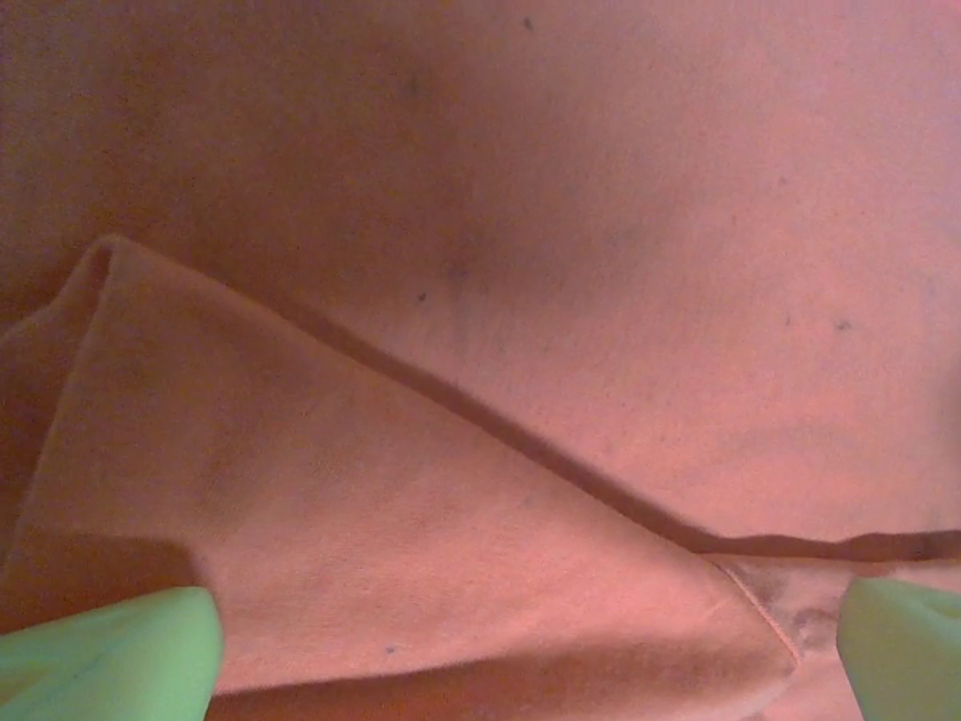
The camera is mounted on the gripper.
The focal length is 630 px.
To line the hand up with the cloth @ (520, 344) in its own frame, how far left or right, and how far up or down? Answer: 0.1 centimetres left, 2.0 centimetres up
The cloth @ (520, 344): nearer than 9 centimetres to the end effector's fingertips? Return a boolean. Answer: True
